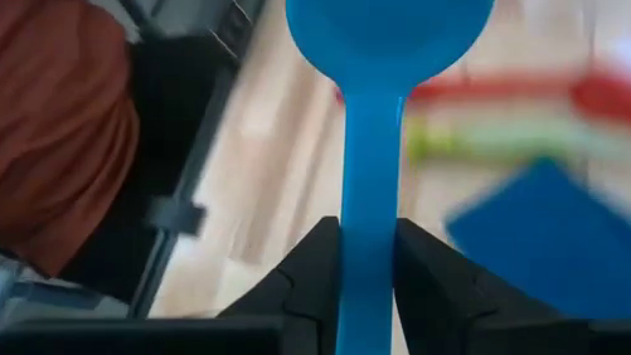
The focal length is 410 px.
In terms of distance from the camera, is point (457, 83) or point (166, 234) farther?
point (166, 234)

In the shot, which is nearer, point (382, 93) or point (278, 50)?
point (382, 93)

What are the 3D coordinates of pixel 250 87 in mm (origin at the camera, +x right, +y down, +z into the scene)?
(-61, -84, 385)

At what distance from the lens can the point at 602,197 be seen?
219 mm

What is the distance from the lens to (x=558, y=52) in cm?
27.8

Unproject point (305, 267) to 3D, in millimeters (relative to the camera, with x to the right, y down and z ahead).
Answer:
(-2, 17, 77)

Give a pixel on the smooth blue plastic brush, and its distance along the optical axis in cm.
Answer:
(379, 49), 9.4 cm

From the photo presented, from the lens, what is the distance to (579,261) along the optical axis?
0.662ft

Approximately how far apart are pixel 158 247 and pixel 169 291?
0.134 feet

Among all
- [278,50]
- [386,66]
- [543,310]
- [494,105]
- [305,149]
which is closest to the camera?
[543,310]

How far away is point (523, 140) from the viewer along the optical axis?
0.263 metres

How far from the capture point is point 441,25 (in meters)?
0.092

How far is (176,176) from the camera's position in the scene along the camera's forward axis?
390mm

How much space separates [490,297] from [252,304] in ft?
0.123

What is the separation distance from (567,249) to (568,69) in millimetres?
135

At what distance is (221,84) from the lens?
39.8cm

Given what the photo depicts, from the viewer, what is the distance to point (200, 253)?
328 mm

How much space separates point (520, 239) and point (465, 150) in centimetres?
8.1
